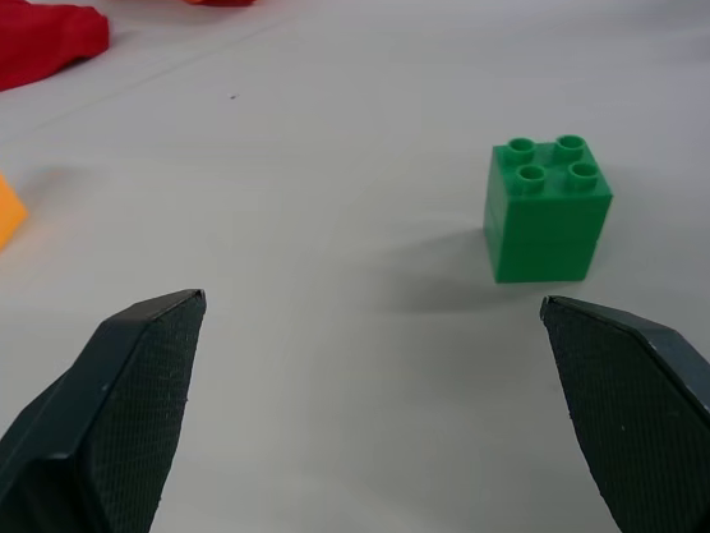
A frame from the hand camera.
[request] how far is pixel (185, 334) from pixel (576, 200) in real life
Answer in a sentence.
[reply] The straight-line distance between pixel (576, 200) and pixel (185, 334) is 13 cm.
[request] In this picture, how far from the camera is pixel (576, 200)? Answer in a sentence.
[reply] Pixel (576, 200) lies at roughly 16 cm from the camera.
[request] Identify the one closer to the camera: pixel (485, 210) or pixel (628, 487). Answer in a sentence.
[reply] Comparing how far pixel (485, 210) and pixel (628, 487) are from the camera, the nearer is pixel (628, 487).
[request] depth from camera for pixel (116, 340)
Answer in a sentence.
[reply] The range from the camera to pixel (116, 340) is 7 cm.
[request] What's the depth of pixel (674, 441) in this frame? Answer in a sentence.
[reply] The range from the camera to pixel (674, 441) is 7 cm.
[request] Figure out whether pixel (185, 334) or pixel (709, 494) is nearer the camera. Answer in a sentence.
[reply] When pixel (709, 494) and pixel (185, 334) are compared by distance to the camera, the closer is pixel (709, 494).
[request] Tell me the distance between pixel (628, 487) and pixel (116, 340). Answer in a sentence.
[reply] Measured in 3D, the distance from pixel (628, 487) to pixel (116, 340) is 8 cm.
